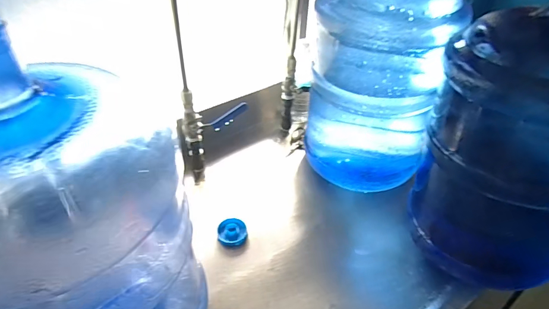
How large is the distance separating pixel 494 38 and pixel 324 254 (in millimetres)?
420

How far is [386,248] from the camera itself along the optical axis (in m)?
0.650

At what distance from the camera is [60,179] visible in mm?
255

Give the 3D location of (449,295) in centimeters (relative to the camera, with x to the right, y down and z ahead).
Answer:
(28.4, 22.8, 58.7)

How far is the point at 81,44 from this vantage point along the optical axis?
656 mm

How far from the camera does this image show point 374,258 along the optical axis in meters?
0.639

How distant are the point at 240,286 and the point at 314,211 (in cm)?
21.5

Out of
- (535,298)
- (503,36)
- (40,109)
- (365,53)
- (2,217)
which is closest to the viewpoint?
(2,217)

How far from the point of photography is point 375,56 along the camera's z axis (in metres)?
0.553

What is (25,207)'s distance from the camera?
242 mm

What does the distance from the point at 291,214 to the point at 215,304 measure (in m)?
0.227

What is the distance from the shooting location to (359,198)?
73.5 centimetres

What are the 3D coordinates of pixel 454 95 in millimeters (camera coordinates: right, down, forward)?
(240, -79, 482)

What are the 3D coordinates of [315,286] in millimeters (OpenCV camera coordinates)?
(67, 216, 592)

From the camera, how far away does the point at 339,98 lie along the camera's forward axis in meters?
0.623

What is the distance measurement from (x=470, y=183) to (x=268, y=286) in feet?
1.126

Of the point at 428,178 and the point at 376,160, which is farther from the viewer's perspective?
the point at 376,160

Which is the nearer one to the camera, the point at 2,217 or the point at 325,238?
the point at 2,217

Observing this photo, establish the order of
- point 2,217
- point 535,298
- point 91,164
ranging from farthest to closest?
point 535,298
point 91,164
point 2,217

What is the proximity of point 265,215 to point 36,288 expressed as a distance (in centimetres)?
49.0

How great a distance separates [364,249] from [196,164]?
384 mm

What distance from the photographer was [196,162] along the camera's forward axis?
77.7cm

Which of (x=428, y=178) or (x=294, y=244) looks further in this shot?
(x=294, y=244)
